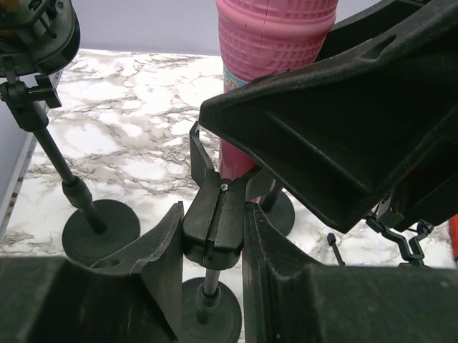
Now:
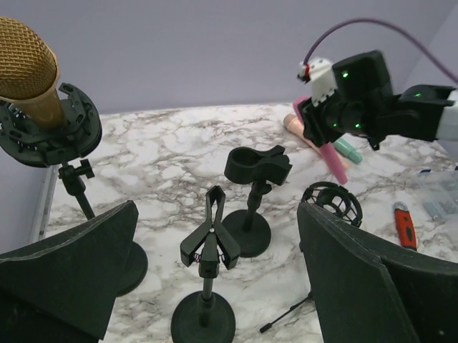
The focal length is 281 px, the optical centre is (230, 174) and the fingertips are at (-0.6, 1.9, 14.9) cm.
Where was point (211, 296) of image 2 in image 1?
[215, 291]
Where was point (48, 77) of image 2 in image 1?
out of view
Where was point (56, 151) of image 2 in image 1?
[1, 57]
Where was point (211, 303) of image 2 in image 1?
[214, 301]
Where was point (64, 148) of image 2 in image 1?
[13, 54]
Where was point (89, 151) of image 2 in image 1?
[54, 65]
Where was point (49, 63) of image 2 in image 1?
out of view
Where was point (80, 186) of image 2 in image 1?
[38, 119]
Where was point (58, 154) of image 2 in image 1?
[3, 62]
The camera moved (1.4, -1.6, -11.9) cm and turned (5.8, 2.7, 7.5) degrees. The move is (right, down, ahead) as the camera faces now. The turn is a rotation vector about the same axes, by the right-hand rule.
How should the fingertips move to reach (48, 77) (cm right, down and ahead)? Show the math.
Match in image 1: out of view, so can't triangulate
Depth ≈ 18.8 cm
Right of the camera ≈ -12.4 cm
Down from the camera ≈ -6.6 cm
From the fingertips = (right, down, depth) − fingertips = (-12.4, -6.6, 18.8) − (-0.6, 1.9, 14.9) = (-11.8, -8.5, 3.9) cm
Would closing now pinch that exact spot? no
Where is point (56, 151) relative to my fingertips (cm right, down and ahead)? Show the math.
Match in image 1: (1, 57)
Lens distortion: small
Without the rotation = (1, 57) rotated by (-5.8, -2.7, -7.5) degrees = (-26, 117)
Shift in x = -26 − 56 = -82 px
Pixels from centre = -26 − 230 = -256 px
Depth = (focal length × move right − pixels from centre × move ahead) ÷ shift = (281 × 1.4 − (-256) × (-11.9)) ÷ (-82) = (393.4 − 3046.4) ÷ (-82) = -2653 ÷ (-82) = 32.4 cm
Right of the camera ≈ -20.4 cm
Down from the camera ≈ -2.7 cm
From the fingertips = (right, down, depth) − fingertips = (-20.4, -2.7, 32.4) − (-0.6, 1.9, 14.9) = (-19.8, -4.6, 17.5) cm
Would closing now pinch that exact spot? no
